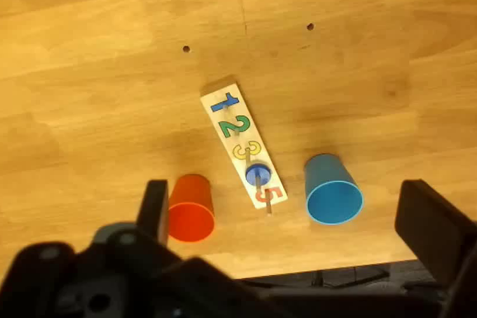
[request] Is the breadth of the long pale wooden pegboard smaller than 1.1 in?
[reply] nope
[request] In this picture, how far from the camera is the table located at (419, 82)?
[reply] approximately 22.3 in
